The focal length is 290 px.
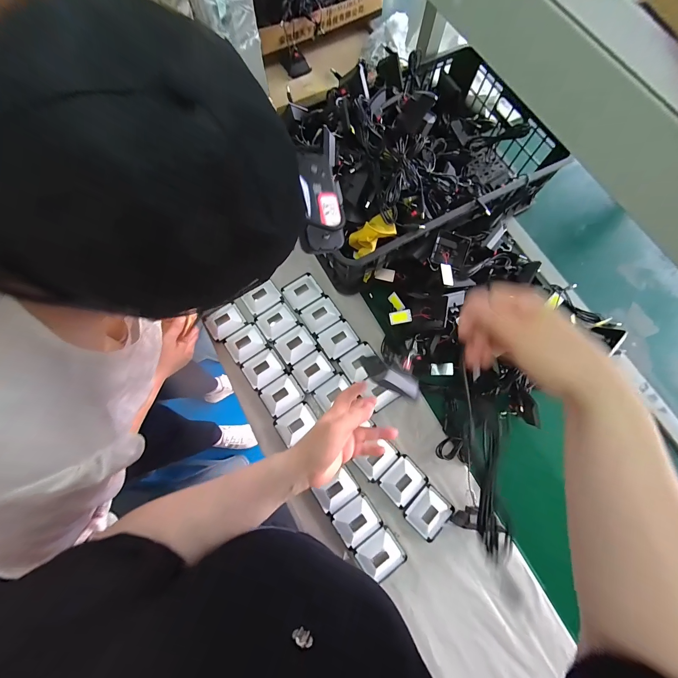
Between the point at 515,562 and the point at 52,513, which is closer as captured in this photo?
the point at 52,513

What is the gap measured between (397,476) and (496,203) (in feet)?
2.064

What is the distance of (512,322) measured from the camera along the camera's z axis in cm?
24.7

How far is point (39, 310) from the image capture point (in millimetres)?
232

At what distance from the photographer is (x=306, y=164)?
0.312 metres

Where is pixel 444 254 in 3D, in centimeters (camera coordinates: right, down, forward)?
(22.2, -17.9, 61.8)

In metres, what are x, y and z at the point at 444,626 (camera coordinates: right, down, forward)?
(0.190, 0.517, 0.526)

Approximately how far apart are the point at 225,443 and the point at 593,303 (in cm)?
131.1

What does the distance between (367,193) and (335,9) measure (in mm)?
715

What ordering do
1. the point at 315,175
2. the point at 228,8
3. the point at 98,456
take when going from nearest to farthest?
the point at 98,456 → the point at 315,175 → the point at 228,8

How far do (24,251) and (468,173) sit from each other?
2.904ft

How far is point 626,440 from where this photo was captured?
0.691ft

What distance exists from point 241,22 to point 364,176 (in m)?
0.313

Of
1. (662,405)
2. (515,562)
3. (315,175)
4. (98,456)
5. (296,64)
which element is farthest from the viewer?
(296,64)

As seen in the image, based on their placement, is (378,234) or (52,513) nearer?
(52,513)

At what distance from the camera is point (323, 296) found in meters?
0.665

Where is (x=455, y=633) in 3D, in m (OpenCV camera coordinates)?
(0.206, 0.523, 0.520)

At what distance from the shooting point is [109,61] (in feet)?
0.556

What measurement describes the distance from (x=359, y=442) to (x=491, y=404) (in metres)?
0.365

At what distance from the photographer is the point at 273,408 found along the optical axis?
1.943 ft

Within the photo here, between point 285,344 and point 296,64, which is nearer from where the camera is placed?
point 285,344

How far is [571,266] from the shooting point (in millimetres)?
781

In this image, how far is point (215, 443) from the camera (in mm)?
1163
